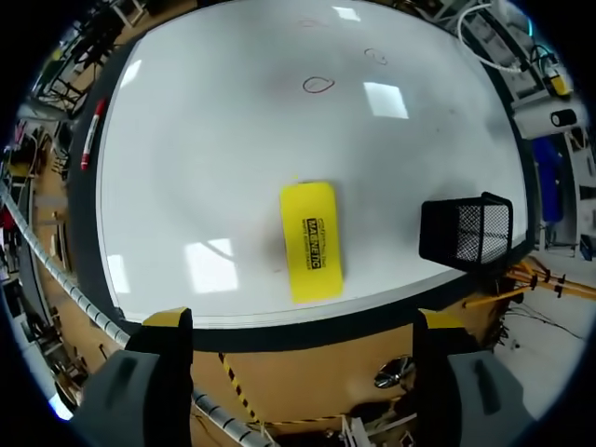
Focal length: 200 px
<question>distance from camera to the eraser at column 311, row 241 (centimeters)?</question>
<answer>approx. 17.5 cm</answer>
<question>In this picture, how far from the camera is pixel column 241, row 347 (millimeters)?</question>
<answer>approx. 208 mm</answer>
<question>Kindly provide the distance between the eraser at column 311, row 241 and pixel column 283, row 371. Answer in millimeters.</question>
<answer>approx. 1270 mm</answer>
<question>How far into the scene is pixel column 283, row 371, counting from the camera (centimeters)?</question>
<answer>approx. 103.5 cm</answer>
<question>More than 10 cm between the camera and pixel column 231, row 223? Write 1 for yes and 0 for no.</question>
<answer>1</answer>
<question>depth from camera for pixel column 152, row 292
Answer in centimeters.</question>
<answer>approx. 19.0 cm</answer>
